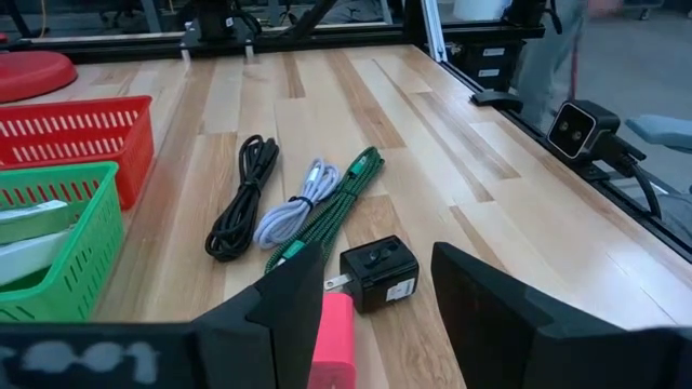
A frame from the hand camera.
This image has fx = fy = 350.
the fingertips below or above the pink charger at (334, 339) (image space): above
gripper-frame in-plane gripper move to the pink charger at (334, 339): left by 17 millimeters, then down by 65 millimeters
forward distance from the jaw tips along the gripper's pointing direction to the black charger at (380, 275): 79 millimeters
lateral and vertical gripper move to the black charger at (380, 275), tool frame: right by 8 millimeters, then down by 55 millimeters
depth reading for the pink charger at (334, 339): 167 millimeters
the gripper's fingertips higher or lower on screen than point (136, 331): higher
